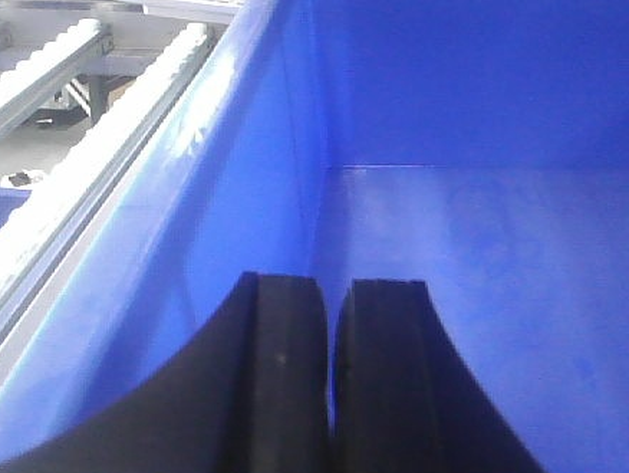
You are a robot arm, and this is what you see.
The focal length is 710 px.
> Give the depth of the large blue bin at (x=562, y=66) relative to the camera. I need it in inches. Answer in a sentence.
The z-distance from the camera to the large blue bin at (x=562, y=66) is 18.6 in.
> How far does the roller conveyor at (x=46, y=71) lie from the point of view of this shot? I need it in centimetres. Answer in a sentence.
Seen from the camera, the roller conveyor at (x=46, y=71) lies at a depth of 89.9 cm.
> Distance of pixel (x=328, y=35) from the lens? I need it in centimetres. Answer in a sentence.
Pixel (x=328, y=35) sits 47.2 cm from the camera.
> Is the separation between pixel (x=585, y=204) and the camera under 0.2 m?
no
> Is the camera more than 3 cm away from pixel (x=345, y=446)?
yes
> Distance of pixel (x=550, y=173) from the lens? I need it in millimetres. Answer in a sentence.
Seen from the camera, pixel (x=550, y=173) lies at a depth of 510 mm.
